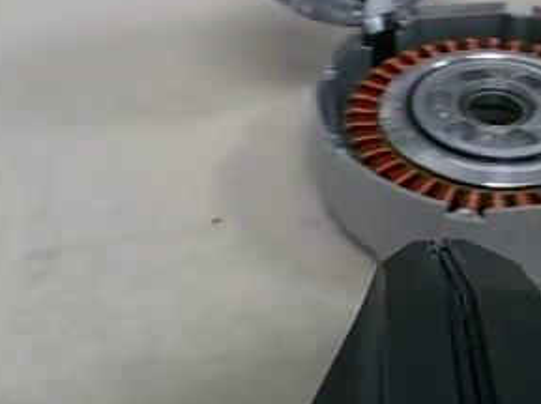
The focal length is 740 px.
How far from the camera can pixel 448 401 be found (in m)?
0.064

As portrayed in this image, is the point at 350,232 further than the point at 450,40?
No

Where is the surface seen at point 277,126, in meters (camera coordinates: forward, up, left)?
(0.226, 0.023, -0.003)

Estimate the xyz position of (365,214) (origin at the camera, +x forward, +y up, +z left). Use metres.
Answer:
(0.173, -0.003, -0.023)

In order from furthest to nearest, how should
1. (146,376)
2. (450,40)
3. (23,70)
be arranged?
(23,70) → (450,40) → (146,376)

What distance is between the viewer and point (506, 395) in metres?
0.063

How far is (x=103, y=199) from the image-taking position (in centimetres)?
20.9

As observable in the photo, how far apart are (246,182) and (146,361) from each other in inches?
2.41

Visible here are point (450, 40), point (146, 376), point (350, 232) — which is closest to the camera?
point (146, 376)

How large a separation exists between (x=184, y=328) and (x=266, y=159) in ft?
0.202

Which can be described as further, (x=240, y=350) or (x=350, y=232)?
(x=350, y=232)

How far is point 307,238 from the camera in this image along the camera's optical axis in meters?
0.189

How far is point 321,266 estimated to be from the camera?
7.16 inches

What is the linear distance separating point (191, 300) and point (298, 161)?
0.056 metres

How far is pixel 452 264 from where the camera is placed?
0.085 m

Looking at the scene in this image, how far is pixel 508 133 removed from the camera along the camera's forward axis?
176mm

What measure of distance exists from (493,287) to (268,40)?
0.643 feet

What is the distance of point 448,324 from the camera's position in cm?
7.3

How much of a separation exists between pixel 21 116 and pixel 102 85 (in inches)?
1.05

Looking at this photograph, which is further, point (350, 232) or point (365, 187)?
point (350, 232)

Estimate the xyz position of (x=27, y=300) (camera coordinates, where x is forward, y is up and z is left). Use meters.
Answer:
(0.184, -0.023, 0.057)

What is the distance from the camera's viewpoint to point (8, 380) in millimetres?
168

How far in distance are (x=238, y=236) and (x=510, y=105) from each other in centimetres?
7.9
